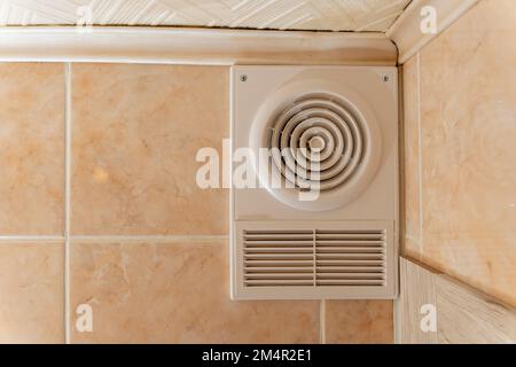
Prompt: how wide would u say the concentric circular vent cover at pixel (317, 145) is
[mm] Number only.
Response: 155

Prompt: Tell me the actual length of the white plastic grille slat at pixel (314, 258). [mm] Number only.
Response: 171

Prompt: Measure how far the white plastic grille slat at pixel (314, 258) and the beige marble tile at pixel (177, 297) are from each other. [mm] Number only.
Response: 174

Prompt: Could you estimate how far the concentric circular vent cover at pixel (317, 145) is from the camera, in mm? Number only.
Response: 696

